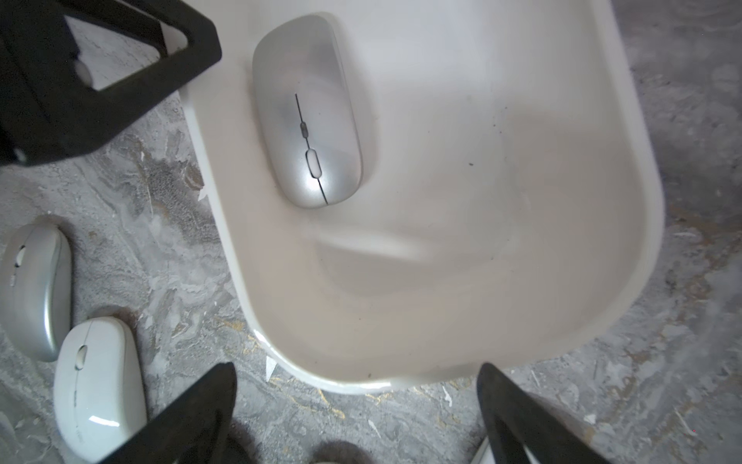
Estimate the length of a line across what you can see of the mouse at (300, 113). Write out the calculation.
Real size ≈ 5.5 cm
Edge pixels: (258, 124), (351, 102)
Apparent size = sqrt((351 - 258)^2 + (124 - 102)^2) = 96 px
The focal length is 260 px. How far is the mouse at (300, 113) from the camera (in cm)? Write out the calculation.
Distance from the camera = focal length * real size / apparent size = 260 * 5.5 / 96 = 14.9 cm
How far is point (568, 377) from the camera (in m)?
0.156
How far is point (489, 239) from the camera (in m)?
0.157
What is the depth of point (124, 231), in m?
0.216
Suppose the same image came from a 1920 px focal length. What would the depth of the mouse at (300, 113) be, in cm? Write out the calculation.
Distance from the camera = focal length * real size / apparent size = 1920 * 5.5 / 96 = 110.0 cm
